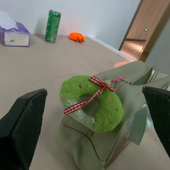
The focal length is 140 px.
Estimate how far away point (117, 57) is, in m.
0.79
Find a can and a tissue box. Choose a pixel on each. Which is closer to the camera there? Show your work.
Can: at (52, 26), depth ≈ 62.7 cm
Tissue box: at (13, 34), depth ≈ 50.6 cm
Comparison: 50.6 < 62.7
Closer to the camera: tissue box
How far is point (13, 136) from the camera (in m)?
0.06
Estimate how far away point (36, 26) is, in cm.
68.7
